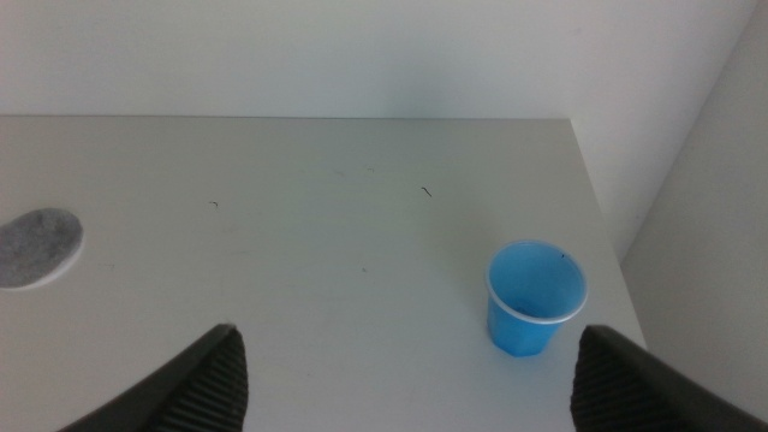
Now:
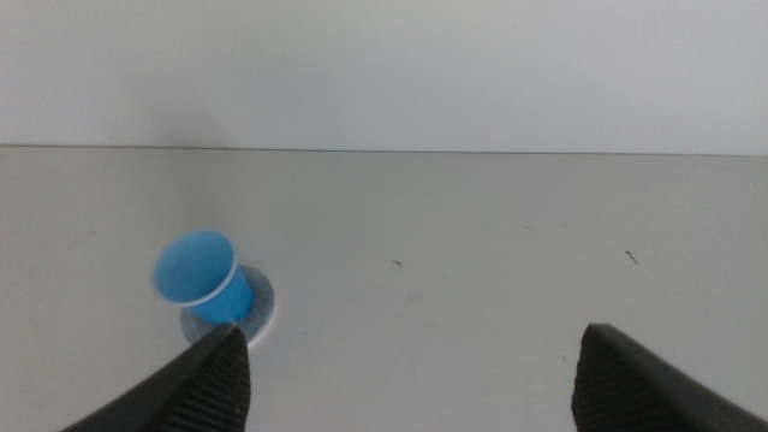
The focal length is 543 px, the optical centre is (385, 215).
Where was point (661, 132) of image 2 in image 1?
[454, 94]
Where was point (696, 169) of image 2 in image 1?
[485, 127]
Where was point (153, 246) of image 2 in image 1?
out of view
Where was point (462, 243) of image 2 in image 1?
[279, 185]
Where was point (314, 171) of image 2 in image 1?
[140, 127]
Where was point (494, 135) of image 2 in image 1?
[314, 94]
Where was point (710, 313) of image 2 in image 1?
[488, 230]
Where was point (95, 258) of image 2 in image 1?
out of view
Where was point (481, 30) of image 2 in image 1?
out of view
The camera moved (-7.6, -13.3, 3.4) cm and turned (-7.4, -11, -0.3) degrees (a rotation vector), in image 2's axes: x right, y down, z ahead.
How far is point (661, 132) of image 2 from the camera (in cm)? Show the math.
Match in image 1: (454, 94)
Lens distortion: small
Without the rotation = (454, 94) rotated by (7.4, 11, 0.3) degrees = (570, 11)
Shift in y = 11 − 132 = -121 px
Pixels from centre = 11 − 215 = -204 px
Depth = (focal length × move down − pixels from centre × move ahead) ÷ shift = (543 × (-13.3) − (-204) × 3.4) ÷ (-121) = (-7221.9 − (-693.6)) ÷ (-121) = -6528.3 ÷ (-121) = 54.0 cm
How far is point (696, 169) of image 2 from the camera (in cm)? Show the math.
Match in image 1: (485, 127)
Lens distortion: small
Without the rotation = (485, 127) rotated by (7.4, 11, 0.3) degrees = (604, 46)
Shift in y = 46 − 169 = -123 px
Pixels from centre = 46 − 215 = -169 px
Depth = (focal length × move down − pixels from centre × move ahead) ÷ shift = (543 × (-13.3) − (-169) × 3.4) ÷ (-123) = (-7221.9 − (-574.6)) ÷ (-123) = -6647.3 ÷ (-123) = 54.0 cm
